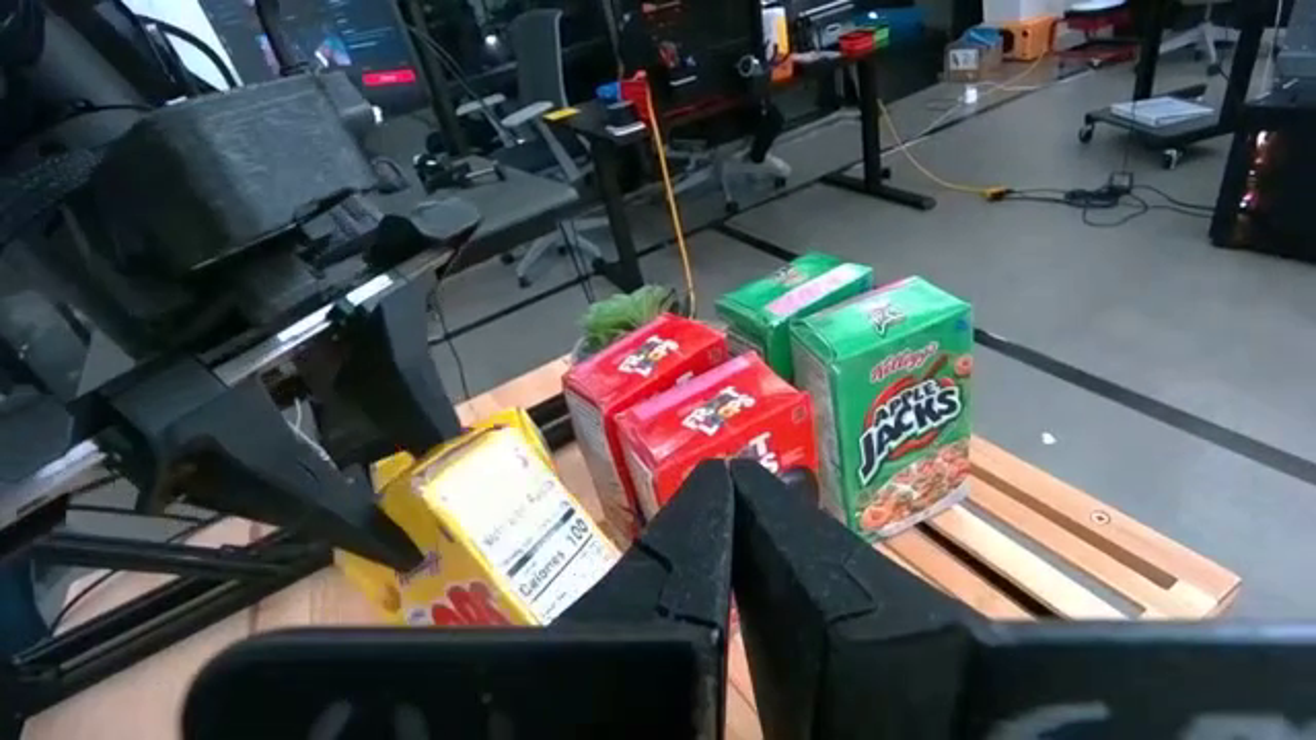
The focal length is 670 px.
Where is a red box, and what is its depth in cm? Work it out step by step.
Position in the image: (733, 414)
Endpoints: (626, 454), (811, 406)
Size in the image = √((811 - 626)² + (454 - 406)²) = 191 px
Physical size ≈ 7.7 cm
Distance = focal length · physical size / size in the image = 670 · 7.7 / 191 = 27.0 cm
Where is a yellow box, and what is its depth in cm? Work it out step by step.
Position in the image: (519, 551)
Endpoints: (374, 601), (558, 480)
Size in the image = √((558 - 374)² + (601 - 480)²) = 220 px
Physical size ≈ 7.8 cm
Distance = focal length · physical size / size in the image = 670 · 7.8 / 220 = 23.8 cm
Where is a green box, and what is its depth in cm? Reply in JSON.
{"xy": [885, 360], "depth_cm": 29.0}
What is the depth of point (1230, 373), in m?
1.817
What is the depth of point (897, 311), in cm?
29.9
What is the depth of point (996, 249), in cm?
266.9
